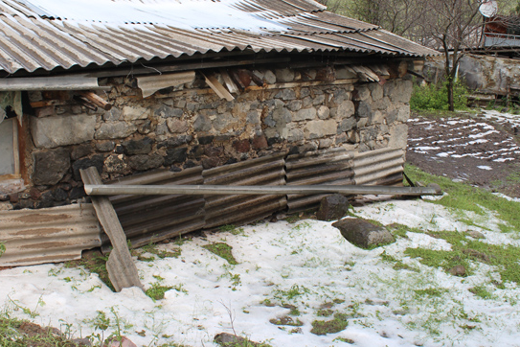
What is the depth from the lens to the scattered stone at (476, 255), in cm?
477.0
